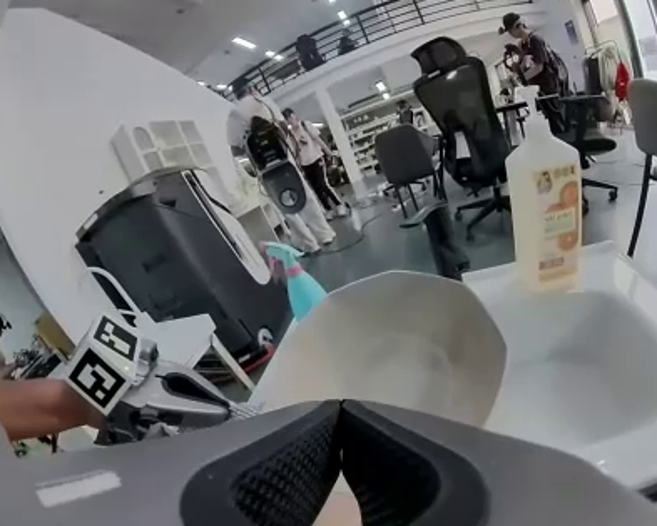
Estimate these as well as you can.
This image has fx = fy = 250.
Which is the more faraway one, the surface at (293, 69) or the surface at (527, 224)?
surface at (293, 69)
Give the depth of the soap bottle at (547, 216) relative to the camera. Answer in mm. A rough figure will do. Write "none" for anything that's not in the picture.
287
